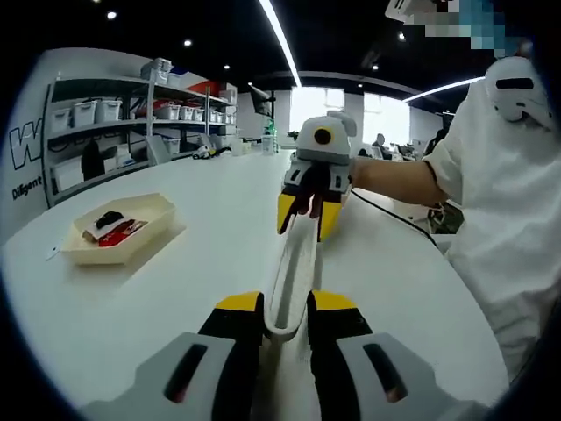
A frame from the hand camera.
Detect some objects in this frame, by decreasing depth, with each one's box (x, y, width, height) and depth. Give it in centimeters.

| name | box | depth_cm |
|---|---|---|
| white storage bin | [219, 89, 18, 15] | 395.8 |
| white storage bin | [193, 109, 11, 13] | 278.5 |
| white storage bin | [164, 139, 17, 15] | 244.3 |
| white storage bin | [179, 106, 16, 14] | 244.2 |
| white storage bin | [153, 104, 28, 16] | 210.7 |
| white storage bin | [167, 74, 14, 15] | 193.2 |
| metal storage shelf | [154, 83, 80, 24] | 190.4 |

